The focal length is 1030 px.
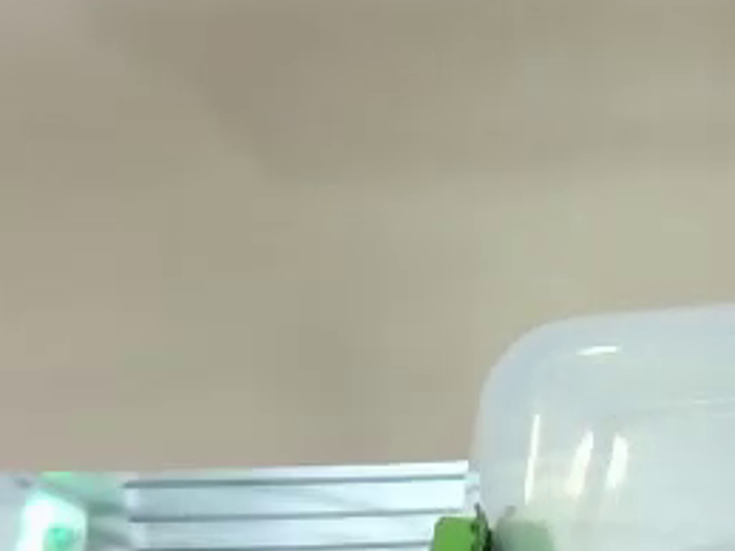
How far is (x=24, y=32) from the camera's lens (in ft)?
1.021

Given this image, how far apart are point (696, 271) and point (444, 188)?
4.15 inches

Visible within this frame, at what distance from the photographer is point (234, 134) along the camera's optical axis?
33.7 cm

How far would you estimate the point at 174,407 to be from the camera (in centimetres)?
39.6

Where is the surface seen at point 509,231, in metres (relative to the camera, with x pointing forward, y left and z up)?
(0.364, -0.050, 0.016)

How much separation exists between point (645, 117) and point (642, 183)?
0.025m

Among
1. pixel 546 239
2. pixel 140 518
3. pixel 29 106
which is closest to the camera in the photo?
pixel 29 106

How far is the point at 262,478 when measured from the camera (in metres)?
0.615

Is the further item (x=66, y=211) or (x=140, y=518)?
(x=140, y=518)

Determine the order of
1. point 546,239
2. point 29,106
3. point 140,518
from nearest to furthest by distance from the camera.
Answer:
1. point 29,106
2. point 546,239
3. point 140,518

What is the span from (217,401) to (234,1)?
159 mm

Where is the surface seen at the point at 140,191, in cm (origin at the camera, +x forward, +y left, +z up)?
(34.5, 7.7, 2.9)

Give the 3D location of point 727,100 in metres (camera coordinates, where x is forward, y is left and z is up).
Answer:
(0.341, -0.125, 0.062)

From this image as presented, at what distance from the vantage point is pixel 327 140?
0.340 meters

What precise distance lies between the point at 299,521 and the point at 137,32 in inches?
15.56

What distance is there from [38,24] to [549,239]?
0.191 metres

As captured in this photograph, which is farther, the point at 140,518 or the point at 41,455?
the point at 140,518

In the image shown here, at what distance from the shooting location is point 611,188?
1.173ft

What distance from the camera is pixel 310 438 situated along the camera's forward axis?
409mm

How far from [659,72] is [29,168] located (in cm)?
21.5

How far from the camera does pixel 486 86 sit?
0.334 m

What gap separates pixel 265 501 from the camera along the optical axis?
2.046 ft

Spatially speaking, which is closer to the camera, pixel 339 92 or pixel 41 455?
pixel 339 92
